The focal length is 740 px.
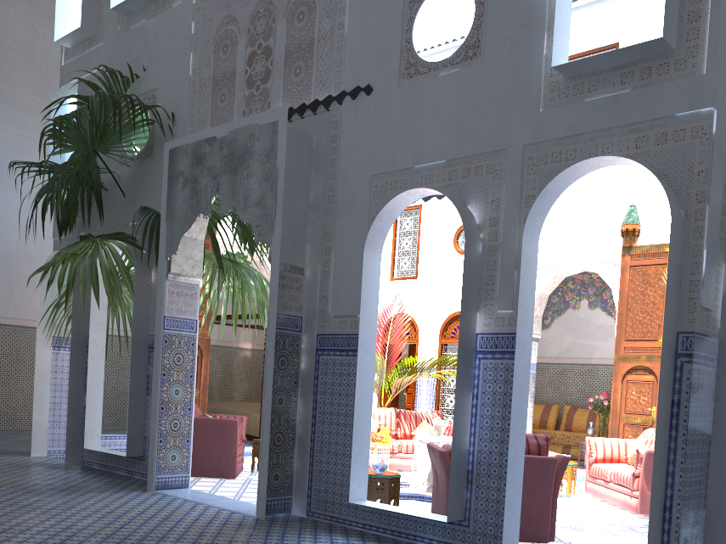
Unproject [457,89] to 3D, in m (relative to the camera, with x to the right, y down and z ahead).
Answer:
(0.48, -0.91, 4.03)

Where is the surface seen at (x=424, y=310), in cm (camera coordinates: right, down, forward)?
(79, 50, 976)

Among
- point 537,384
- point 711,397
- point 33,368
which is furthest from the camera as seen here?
point 537,384

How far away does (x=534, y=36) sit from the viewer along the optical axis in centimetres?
378

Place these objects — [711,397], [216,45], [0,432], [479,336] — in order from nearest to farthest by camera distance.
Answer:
[711,397] → [479,336] → [216,45] → [0,432]

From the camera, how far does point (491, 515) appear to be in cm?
347

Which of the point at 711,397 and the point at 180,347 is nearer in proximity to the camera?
the point at 711,397

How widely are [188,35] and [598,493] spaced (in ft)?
16.6

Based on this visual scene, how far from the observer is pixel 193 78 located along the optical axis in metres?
5.68

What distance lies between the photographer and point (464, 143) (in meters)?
3.95

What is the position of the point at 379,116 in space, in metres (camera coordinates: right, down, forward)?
(0.09, -0.84, 4.37)

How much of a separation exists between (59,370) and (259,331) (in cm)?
556

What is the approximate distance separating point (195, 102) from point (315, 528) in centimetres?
323

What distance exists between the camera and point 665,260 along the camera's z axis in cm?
776

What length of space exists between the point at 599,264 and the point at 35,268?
6.86 meters

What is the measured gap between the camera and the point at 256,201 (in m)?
4.56

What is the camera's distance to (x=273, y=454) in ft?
14.1

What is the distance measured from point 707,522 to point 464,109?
90.1 inches

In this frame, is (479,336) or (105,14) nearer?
(479,336)

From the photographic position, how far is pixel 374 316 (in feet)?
13.6

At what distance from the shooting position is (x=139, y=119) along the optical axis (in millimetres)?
6438

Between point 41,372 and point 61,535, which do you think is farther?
point 41,372

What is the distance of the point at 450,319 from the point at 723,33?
6440 mm
